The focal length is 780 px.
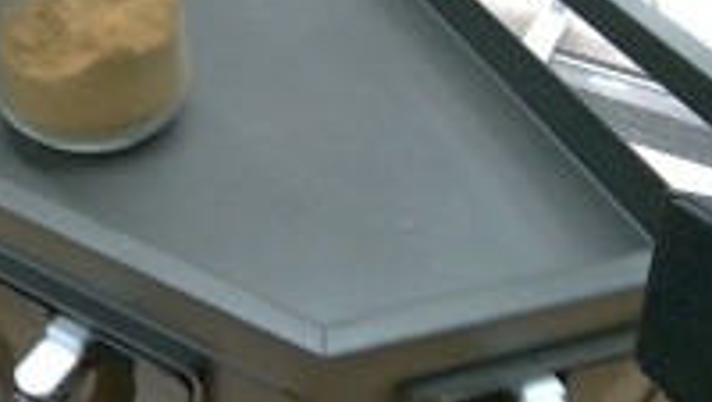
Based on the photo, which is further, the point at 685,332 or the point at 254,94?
the point at 254,94

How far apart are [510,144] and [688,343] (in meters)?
0.181

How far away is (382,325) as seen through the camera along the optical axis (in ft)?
0.596

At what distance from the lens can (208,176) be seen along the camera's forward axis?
0.781 feet

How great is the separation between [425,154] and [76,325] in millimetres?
125

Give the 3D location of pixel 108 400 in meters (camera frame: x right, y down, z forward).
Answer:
(-0.072, 0.059, 0.219)

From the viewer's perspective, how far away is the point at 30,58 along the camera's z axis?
8.37 inches

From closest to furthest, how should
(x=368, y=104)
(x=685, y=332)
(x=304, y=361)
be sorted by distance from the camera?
(x=685, y=332), (x=304, y=361), (x=368, y=104)

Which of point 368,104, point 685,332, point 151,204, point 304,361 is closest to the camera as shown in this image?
point 685,332

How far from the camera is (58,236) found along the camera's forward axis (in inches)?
7.42

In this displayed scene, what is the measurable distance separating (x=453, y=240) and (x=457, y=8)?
125mm

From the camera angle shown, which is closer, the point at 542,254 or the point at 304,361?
the point at 304,361

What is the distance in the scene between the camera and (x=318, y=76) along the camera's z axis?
288 millimetres

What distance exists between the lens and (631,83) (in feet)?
5.953

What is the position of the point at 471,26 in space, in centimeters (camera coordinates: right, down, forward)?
(4.4, -6.9, 31.5)

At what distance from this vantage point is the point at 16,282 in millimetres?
202

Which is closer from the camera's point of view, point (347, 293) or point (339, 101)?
point (347, 293)

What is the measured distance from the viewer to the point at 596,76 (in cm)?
182.1

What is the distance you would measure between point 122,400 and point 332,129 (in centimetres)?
11.1

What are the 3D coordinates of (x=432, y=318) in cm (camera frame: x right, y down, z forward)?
(1.7, 2.7, 18.6)

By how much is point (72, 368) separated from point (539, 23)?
186.5 centimetres

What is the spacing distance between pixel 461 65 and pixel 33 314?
18.3 cm

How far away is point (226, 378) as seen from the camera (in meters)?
0.194
